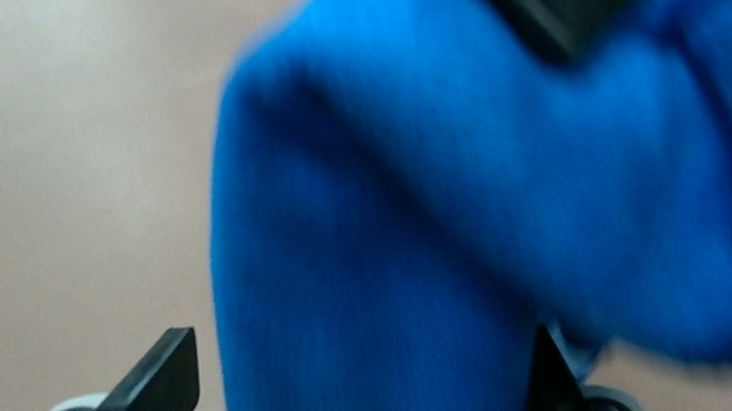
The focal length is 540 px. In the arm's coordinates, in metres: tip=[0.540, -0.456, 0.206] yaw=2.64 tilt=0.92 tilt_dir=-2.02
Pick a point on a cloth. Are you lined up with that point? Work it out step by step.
Cloth: at (431, 190)
Where the gripper would land if lowered vertically: (359, 336)
Error right in the picture: about 0.025 m
Error up in the picture: about -0.016 m, ignoring height (the point only appears above the landing spot because of the viewpoint)
Picture right, in the arm's axes = (cos(yaw), sin(yaw)) = (cos(2.64), sin(2.64)) = (-0.877, 0.481)
Picture up, in the arm's axes = (-sin(yaw), cos(yaw)) = (-0.481, -0.877)
Move = error right * picture right + error up * picture up = 0.025 * (-0.877, 0.481) + (-0.016) * (-0.481, -0.877) = (-0.014, 0.026) m
Goal = tip + move = (0.540, -0.456) + (-0.014, 0.026) = (0.526, -0.430) m
Distance to move = sqrt((-0.014)^2 + 0.026^2) = 0.030 m
Lined up (within 0.02 m)? 0.030 >= 0.02, so no
